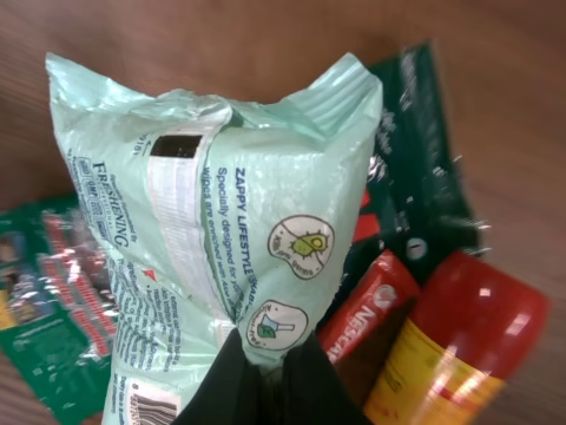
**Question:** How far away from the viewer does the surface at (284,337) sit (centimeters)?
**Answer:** That's 8.0 centimeters.

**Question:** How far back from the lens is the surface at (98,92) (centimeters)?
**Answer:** 11.9 centimeters from the camera.

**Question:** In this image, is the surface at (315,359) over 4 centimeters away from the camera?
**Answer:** yep

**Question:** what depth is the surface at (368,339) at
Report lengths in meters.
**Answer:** It's about 0.248 meters away.

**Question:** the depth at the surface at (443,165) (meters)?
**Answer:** About 0.241 meters from the camera.

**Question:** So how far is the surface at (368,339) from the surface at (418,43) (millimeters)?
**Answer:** My estimate is 190 millimeters.

